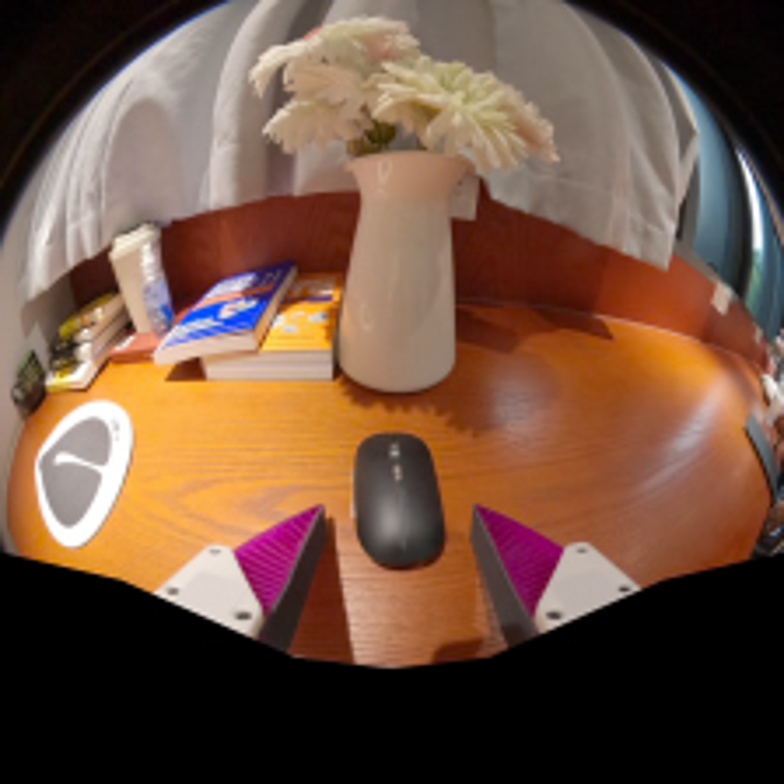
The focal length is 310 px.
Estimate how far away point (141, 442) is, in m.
0.230
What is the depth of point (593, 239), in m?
0.253
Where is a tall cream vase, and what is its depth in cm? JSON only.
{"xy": [400, 271], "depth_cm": 24.5}
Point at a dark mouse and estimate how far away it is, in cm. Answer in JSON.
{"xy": [400, 498], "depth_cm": 18.5}
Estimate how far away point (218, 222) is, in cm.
36.9
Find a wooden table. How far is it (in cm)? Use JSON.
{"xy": [596, 421], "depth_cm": 28.4}
